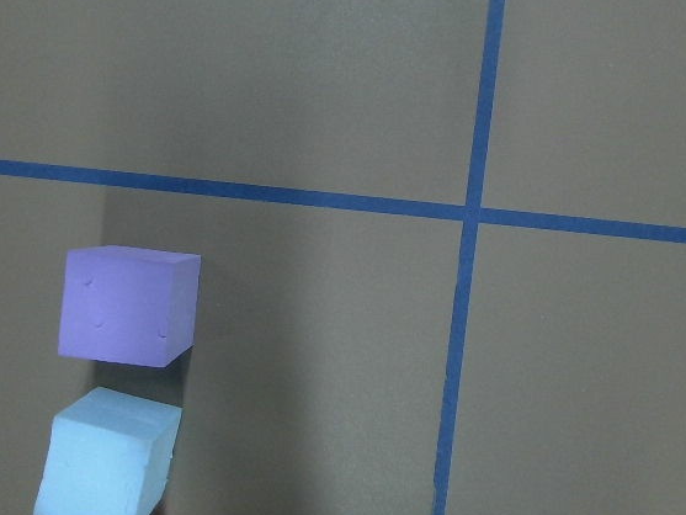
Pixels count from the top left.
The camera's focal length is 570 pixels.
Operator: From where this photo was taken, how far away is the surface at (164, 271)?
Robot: That's 0.314 meters.
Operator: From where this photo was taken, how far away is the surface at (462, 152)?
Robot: That's 0.366 meters.
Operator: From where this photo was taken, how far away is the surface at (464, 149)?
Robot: That's 0.366 meters.
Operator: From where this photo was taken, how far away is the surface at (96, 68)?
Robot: That's 0.364 meters.
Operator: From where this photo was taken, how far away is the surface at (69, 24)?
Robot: That's 0.362 meters.
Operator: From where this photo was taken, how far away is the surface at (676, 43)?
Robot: That's 0.359 meters.
